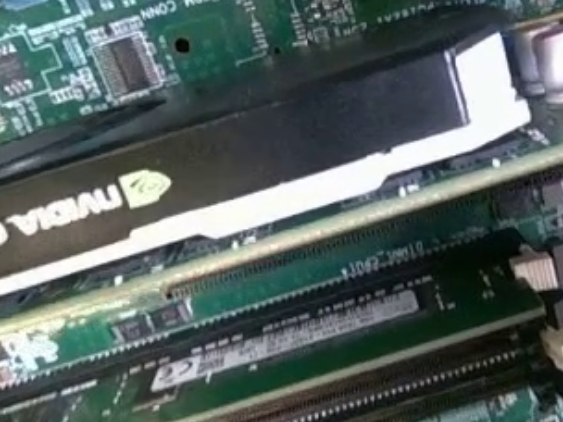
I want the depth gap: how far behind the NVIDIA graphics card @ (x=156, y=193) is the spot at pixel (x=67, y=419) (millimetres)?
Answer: 68 mm
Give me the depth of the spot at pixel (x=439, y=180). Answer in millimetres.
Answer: 76 mm
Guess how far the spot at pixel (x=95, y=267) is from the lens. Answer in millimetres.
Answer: 82 mm
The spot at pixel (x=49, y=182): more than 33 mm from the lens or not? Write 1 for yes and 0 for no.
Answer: 1
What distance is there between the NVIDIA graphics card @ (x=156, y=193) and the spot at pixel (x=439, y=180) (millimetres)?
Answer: 29 mm
